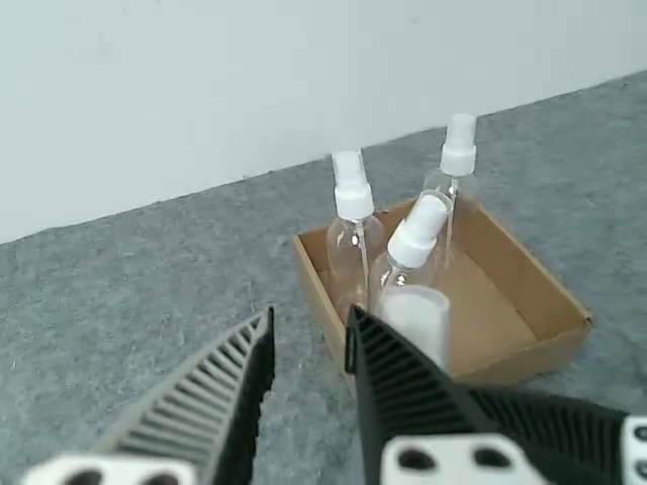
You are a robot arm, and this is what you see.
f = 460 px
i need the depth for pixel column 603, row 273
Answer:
13.2 inches or so.
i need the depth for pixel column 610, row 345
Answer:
11.7 inches or so.
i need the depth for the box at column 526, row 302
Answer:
12.4 inches or so.
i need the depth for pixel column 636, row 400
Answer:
10.8 inches or so.
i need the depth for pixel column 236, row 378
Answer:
3.8 inches or so.
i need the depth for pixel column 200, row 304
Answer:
13.7 inches or so.
